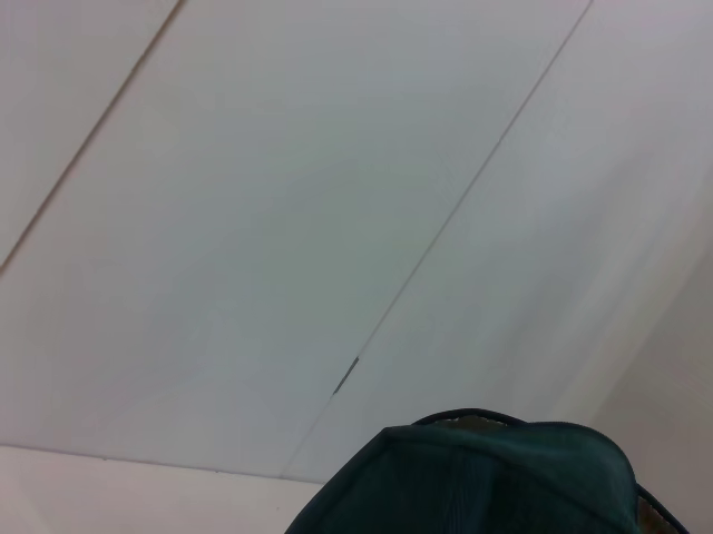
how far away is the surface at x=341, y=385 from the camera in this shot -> 69.4 centimeters.
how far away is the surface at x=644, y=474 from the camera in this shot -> 156.9 centimeters.
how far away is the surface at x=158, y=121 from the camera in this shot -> 40.0 centimeters.
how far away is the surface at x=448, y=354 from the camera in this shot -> 84.2 centimeters.
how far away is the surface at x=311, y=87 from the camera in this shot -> 47.3 centimeters.
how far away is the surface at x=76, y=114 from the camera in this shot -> 36.2 centimeters.
